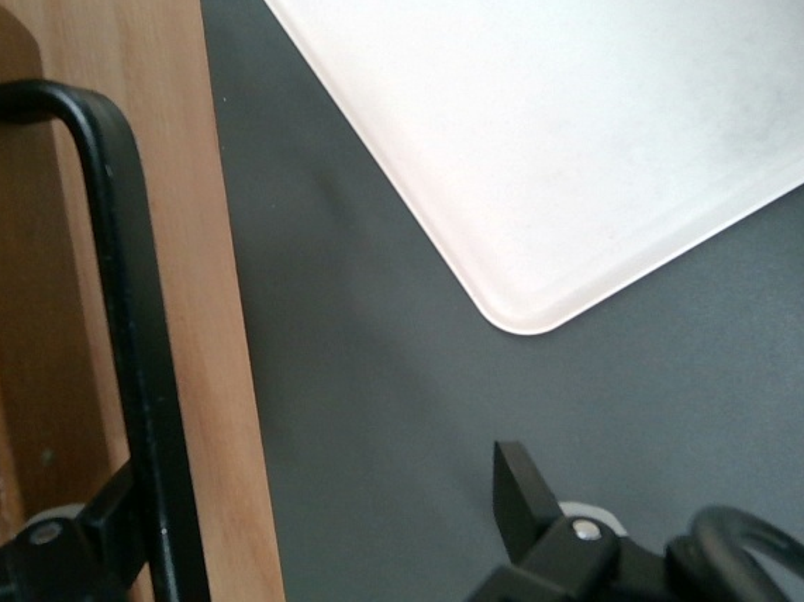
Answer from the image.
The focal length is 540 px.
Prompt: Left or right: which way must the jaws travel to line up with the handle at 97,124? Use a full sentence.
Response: To bring the tool in line with the handle at 97,124, nudge it left.

